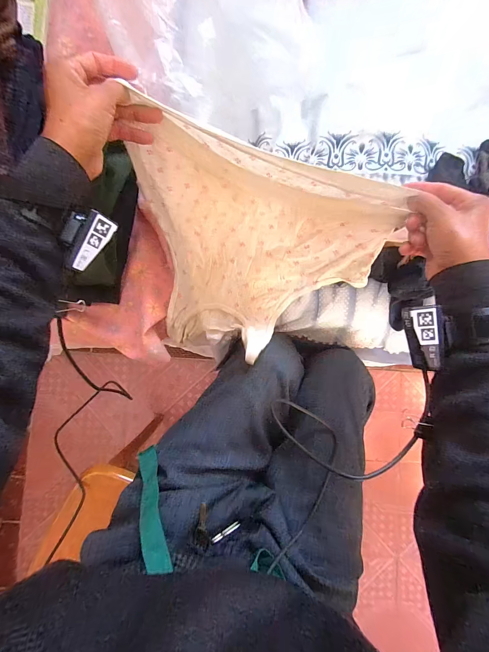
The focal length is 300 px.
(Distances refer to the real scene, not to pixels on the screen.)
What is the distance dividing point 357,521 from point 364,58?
763 mm

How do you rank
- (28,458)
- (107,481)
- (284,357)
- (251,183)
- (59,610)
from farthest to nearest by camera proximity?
(28,458)
(107,481)
(284,357)
(251,183)
(59,610)

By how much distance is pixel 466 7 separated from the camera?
21.30 inches

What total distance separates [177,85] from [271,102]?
0.173 meters

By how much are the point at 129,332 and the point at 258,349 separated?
23.0cm

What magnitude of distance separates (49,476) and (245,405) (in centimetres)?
85.5

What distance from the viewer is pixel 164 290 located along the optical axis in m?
0.521

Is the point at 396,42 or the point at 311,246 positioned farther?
the point at 396,42

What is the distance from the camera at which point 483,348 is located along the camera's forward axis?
292 millimetres

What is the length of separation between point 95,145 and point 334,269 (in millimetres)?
348

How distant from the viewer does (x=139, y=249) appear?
505 mm

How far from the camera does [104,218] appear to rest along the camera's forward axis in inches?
12.41

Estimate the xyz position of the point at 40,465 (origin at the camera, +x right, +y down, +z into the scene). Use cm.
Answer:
(-63.5, 43.4, 93.7)

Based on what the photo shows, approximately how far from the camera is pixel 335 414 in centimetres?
47.6

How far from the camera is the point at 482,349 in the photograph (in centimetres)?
29.2

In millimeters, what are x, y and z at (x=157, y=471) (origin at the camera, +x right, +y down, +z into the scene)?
(-128, 215, 444)

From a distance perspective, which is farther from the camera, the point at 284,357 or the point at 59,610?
the point at 284,357

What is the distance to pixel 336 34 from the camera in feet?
1.667

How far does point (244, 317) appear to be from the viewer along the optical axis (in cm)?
51.3

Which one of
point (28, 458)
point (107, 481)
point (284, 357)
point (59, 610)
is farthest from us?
point (28, 458)

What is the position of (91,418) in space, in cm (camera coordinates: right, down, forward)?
(-48.9, 29.5, 96.3)

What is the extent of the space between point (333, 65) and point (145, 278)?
1.572ft
